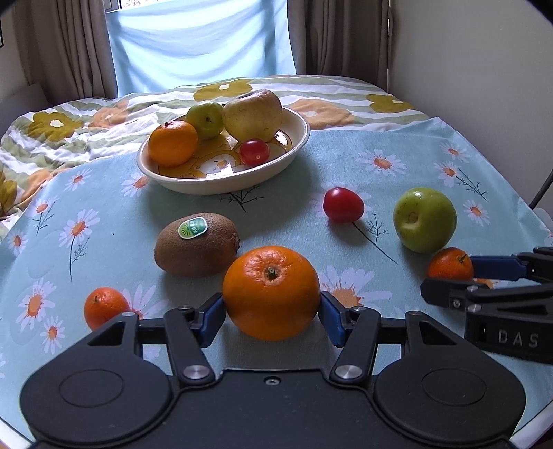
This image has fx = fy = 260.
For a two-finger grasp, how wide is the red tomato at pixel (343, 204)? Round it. Close to 4 cm.
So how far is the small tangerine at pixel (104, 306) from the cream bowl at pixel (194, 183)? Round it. Roughly 12 cm in a straight line.
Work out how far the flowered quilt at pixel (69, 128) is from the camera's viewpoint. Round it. I'd say 87 cm.
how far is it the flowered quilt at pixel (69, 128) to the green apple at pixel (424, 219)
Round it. 140 cm or so.
